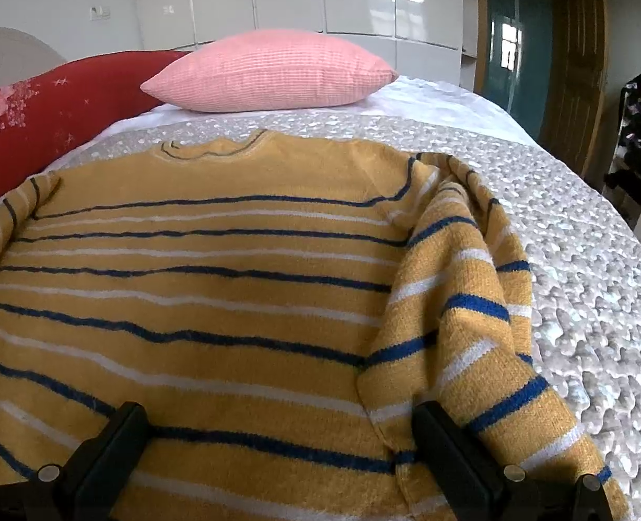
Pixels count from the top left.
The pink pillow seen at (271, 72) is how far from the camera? Around 43.2cm.
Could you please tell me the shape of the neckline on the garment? Round
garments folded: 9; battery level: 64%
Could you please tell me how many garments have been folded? 9 garments
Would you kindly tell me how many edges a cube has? 12 edges
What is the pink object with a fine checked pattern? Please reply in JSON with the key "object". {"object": "pillow"}
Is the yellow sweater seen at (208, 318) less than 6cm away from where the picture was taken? No.
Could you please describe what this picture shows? A striped long-sleeved top is spread out on a bed with cushions behind it, and two black gripper fingers reach in from the bottom edge.
